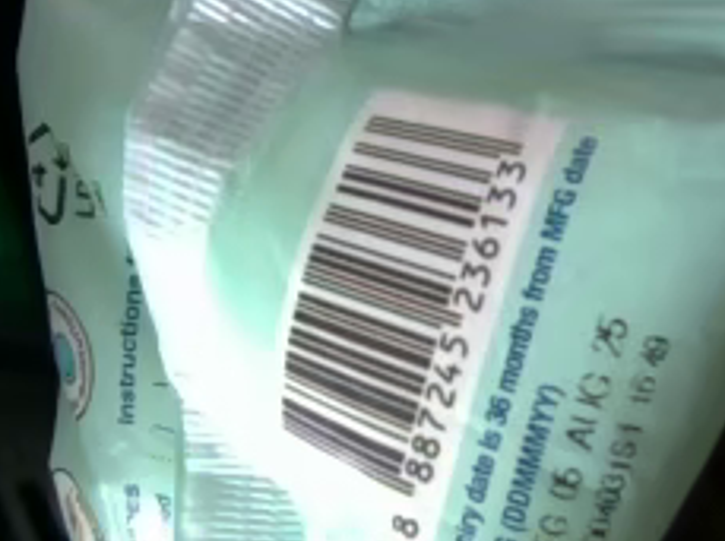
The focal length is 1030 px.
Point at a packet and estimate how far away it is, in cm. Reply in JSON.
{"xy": [492, 156], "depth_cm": 7.2}
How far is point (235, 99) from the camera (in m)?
0.10
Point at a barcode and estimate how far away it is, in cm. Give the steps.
Position in the image: (422, 219)
Edge pixels: (346, 465), (459, 103)
Size in the image = √((459 - 346)² + (465 - 103)²) = 379 px
Real size ≈ 2.9 cm
Depth = focal length · real size / size in the image = 1030 · 2.9 / 379 = 7.9 cm
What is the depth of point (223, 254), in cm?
9.1
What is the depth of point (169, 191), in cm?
9.7
